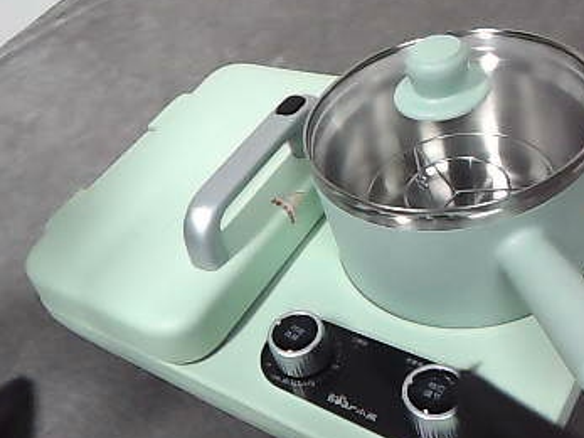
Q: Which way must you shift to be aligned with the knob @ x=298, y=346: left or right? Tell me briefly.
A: Right, judging by the image.
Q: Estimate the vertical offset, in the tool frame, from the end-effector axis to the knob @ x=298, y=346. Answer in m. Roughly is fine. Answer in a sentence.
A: Move 0.14 m down.
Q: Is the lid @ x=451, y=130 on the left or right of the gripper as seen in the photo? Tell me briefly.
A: Right, as far as I can tell.
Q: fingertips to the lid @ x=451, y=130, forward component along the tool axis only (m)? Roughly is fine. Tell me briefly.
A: Approximately 0.29 m.
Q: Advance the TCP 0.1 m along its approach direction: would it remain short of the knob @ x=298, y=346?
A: Yes
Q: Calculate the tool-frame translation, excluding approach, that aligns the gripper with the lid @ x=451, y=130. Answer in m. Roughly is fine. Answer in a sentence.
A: Shift 0.11 m right and 0.03 m down.
